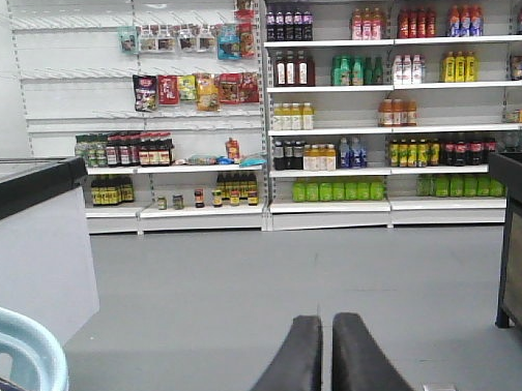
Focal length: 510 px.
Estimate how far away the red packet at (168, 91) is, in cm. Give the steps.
True span ≈ 20.9 cm
Endpoints: (168, 76), (168, 104)
Span in pixels = 104 - 76 = 28 px
Depth = focal length * true span / span in pixels = 510 * 20.9 / 28 = 380.7 cm
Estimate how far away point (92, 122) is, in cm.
391.3
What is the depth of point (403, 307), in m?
2.428
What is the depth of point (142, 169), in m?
3.668
